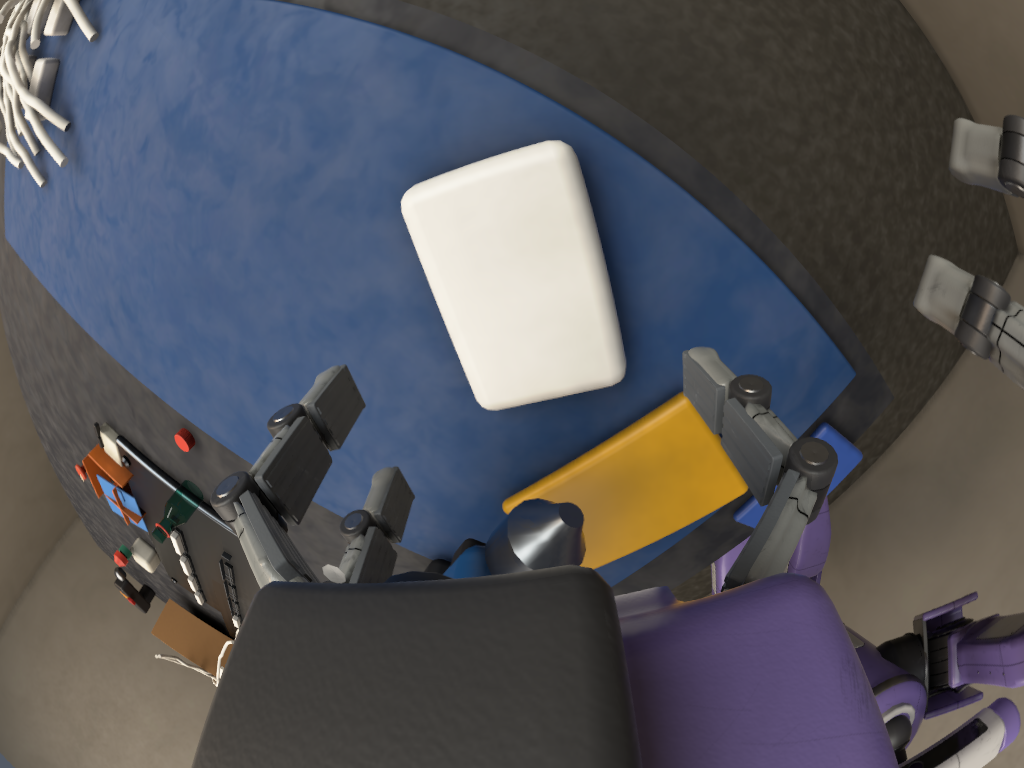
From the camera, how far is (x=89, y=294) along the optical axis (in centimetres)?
25.3

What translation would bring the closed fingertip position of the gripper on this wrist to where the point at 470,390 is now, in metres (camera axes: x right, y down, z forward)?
(-0.035, -0.005, 0.117)

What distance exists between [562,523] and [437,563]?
0.767 ft

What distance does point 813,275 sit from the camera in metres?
0.868

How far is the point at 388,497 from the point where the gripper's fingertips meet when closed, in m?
0.070

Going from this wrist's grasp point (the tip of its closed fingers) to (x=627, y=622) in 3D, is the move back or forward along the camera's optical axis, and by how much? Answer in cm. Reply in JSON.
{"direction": "back", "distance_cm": 11.5}

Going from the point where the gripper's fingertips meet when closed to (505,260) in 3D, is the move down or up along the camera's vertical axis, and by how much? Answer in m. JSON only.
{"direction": "up", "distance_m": 0.074}

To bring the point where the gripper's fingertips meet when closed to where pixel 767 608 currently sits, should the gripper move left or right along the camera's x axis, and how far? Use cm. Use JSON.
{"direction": "right", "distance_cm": 2.2}

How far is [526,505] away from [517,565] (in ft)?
0.117

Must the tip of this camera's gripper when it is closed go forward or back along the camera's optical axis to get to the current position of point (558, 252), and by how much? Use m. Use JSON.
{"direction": "forward", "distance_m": 0.038}

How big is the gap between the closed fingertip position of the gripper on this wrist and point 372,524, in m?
0.079

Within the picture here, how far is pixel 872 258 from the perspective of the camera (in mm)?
798

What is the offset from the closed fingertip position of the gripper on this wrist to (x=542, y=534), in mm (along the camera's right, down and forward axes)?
(10, 70, 40)

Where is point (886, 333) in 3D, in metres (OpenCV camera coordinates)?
(1.320, -0.178, 0.907)

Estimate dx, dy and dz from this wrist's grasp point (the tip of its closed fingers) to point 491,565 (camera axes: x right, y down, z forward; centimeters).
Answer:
(-1.8, 9.9, 5.9)

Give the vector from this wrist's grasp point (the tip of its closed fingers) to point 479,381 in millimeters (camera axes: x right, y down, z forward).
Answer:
(-26, -11, 83)

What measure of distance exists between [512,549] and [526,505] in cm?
2.9

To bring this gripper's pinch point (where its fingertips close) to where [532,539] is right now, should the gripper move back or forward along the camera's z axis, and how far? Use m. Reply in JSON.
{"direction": "forward", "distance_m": 0.040}

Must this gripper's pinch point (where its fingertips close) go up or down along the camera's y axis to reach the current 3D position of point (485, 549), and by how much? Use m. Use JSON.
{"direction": "down", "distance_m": 0.093}

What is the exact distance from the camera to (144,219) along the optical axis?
0.211 meters
